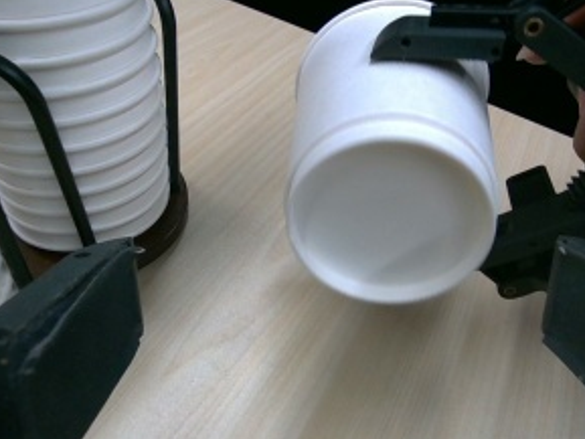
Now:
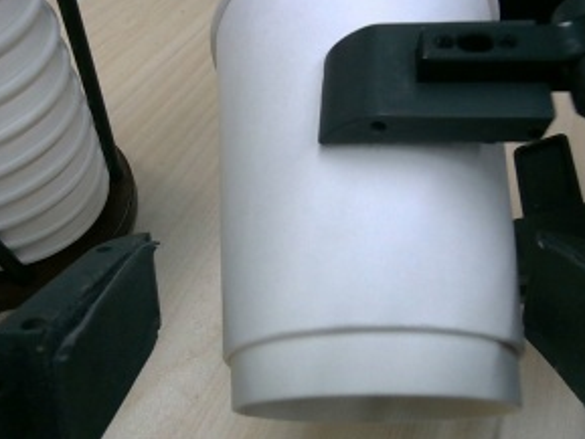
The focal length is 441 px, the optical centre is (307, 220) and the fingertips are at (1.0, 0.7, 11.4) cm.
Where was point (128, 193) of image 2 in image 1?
[182, 204]
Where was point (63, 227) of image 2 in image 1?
[133, 220]
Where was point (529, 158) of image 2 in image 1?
[518, 183]
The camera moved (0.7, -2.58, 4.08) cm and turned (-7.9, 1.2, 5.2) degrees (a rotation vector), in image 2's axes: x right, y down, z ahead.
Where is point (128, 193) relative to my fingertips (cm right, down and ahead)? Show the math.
Same point in image 1: (182, 204)
Lens distortion: small
Corrected for the turn = (182, 204) rotated by (7.9, -1.2, -5.2) degrees = (167, 154)
Shift in x = 167 - 128 = 39 px
Pixels from centre = 167 - 307 = -140 px
Depth = (focal length × move right - pixels from centre × move ahead) / shift = (441 × 0.7 - (-140) × 4.08) / 39 = (308.7 - (-571.2)) / 39 = 879.9 / 39 = 22.6 cm
Right of the camera = (x - centre x) × depth / focal length = (128 - 307) × 22.6 / 441 = -9.2 cm
Down from the camera = (y - centre y) × depth / focal length = (193 - 220) × 22.6 / 441 = -1.4 cm
From the fingertips = (right, down, depth) - fingertips = (-9.2, -1.4, 22.6) - (1.0, 0.7, 11.4) = (-10.2, -2.1, 11.2) cm
Would closing now pinch that exact spot? no
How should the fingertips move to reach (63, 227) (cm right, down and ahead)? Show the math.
Same point in image 1: (133, 220)
Lens distortion: small
Corrected for the turn = (133, 220) rotated by (7.9, -1.2, -5.2) degrees = (119, 175)
Shift in x = 119 - 63 = 56 px
Pixels from centre = 119 - 307 = -188 px
Depth = (focal length × move right - pixels from centre × move ahead) / shift = (441 × 0.7 - (-188) × 4.08) / 56 = (308.7 - (-767.04)) / 56 = 1075.74 / 56 = 19.2 cm
Right of the camera = (x - centre x) × depth / focal length = (63 - 307) × 19.2 / 441 = -10.6 cm
Down from the camera = (y - centre y) × depth / focal length = (227 - 220) × 19.2 / 441 = 0.3 cm
From the fingertips = (right, down, depth) - fingertips = (-10.6, 0.3, 19.2) - (1.0, 0.7, 11.4) = (-11.6, -0.4, 7.8) cm
Would closing now pinch that exact spot? no
